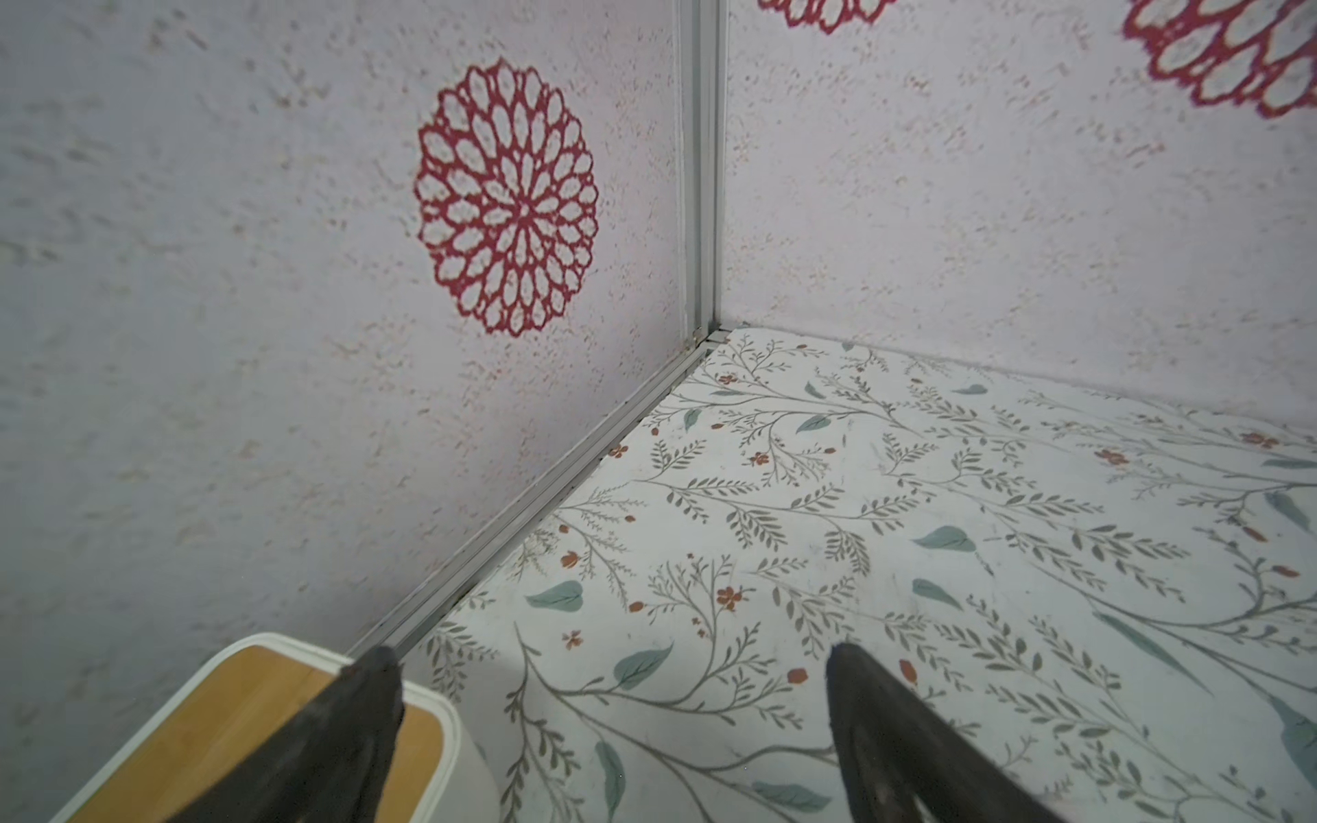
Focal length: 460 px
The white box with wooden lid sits 6.9 inches from the camera.
